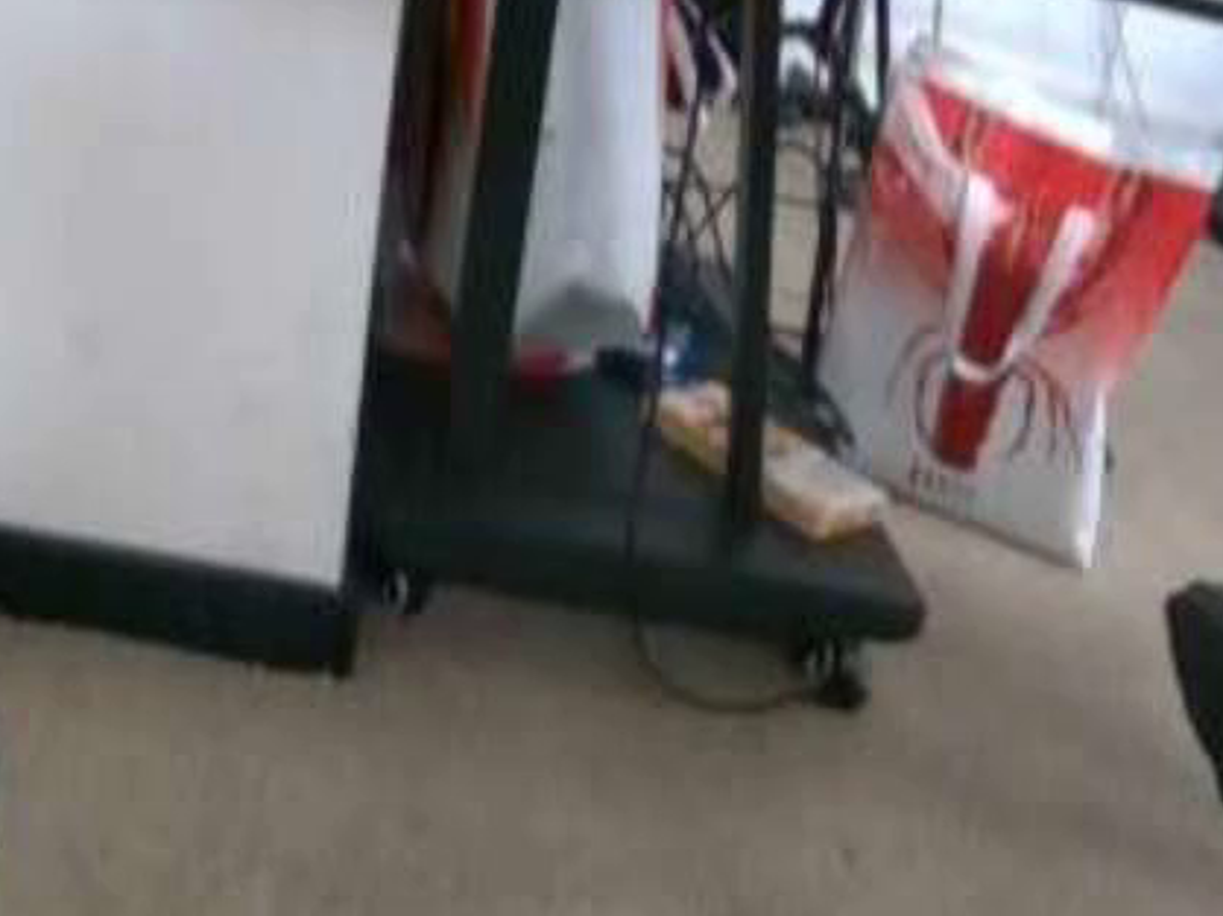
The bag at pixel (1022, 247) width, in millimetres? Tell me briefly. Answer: The bag at pixel (1022, 247) has a width of 256 mm.
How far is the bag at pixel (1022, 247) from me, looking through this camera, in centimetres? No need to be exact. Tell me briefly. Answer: The range from the camera to the bag at pixel (1022, 247) is 125 cm.
